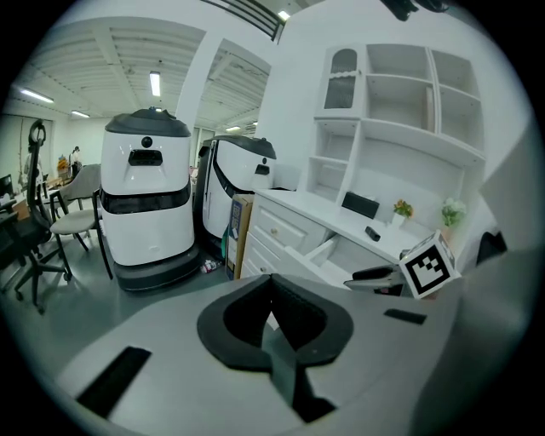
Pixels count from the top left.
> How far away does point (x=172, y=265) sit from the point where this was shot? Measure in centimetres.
66.8 cm
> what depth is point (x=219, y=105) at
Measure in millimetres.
3031 mm
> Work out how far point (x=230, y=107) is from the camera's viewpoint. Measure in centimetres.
321.8 cm
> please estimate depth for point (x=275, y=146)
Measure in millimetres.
1306 mm
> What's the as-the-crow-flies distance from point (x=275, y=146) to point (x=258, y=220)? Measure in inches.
40.6 in
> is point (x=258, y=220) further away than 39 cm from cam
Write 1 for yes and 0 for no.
1
